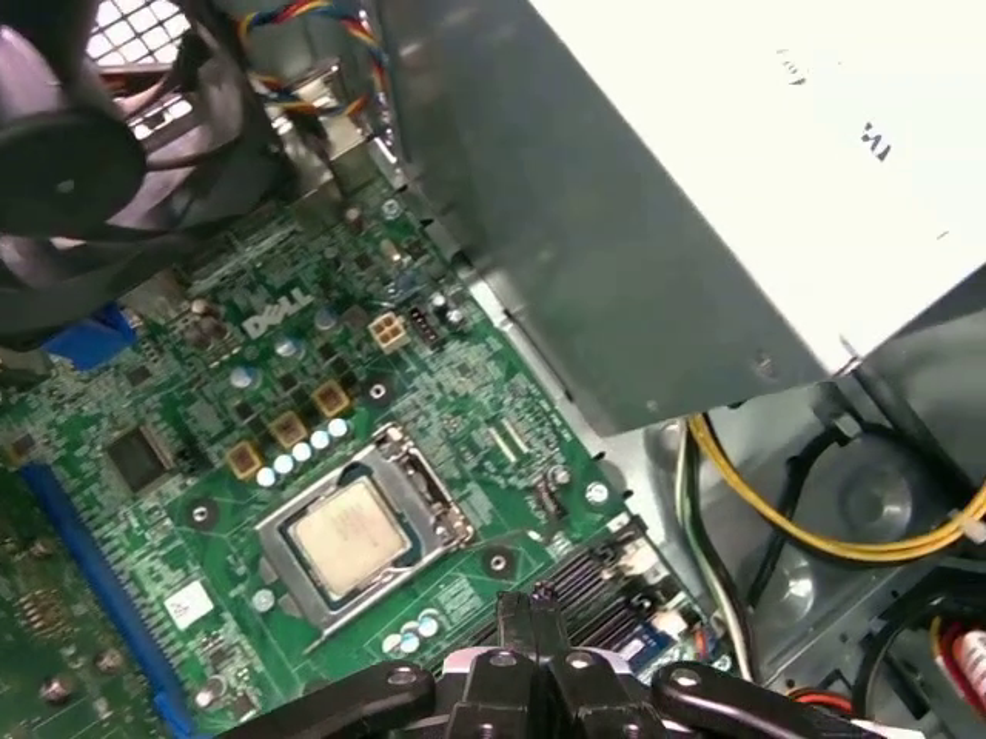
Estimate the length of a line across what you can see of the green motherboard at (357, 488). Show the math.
True span ≈ 16.0 cm
Edges: (147, 630), (529, 373)
Span in the image = √((529 - 147)² + (630 - 373)²) = 460 px
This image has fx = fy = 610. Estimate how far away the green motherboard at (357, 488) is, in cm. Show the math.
Depth = focal length × true span / span in the image = 610 × 16.0 / 460 = 21.2 cm
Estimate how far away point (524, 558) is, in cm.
21.6
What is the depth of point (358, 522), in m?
0.209
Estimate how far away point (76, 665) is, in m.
0.171
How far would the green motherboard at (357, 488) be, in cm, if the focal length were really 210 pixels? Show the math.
Depth = focal length × true span / span in the image = 210 × 16.0 / 460 = 7.3 cm
